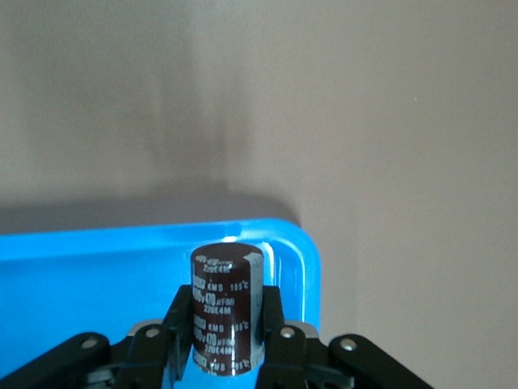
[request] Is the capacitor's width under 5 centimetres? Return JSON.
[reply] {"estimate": true}
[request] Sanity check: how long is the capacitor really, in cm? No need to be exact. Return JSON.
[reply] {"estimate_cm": 5}
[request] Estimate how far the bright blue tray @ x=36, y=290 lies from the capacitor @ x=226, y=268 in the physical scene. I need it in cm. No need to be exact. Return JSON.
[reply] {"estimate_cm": 17}
